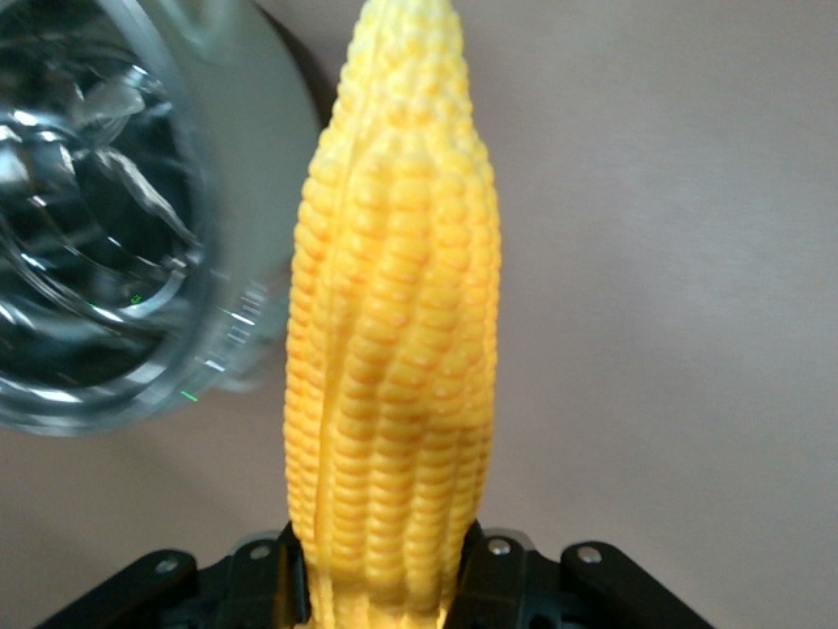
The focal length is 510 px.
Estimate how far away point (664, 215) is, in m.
0.29
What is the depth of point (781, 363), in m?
0.31
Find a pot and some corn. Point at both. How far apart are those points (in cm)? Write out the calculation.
Pot: pixel (93, 223), depth ≈ 32.6 cm
Corn: pixel (393, 329), depth ≈ 8.9 cm
Offset across the image ≈ 21.8 cm
Depth offset = 32.6 − 8.9 = 23.7 cm
Total distance = √(offset across the image² + depth offset²) = √(21.8² + 23.7²) = 32.2 cm
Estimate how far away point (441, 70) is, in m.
0.09
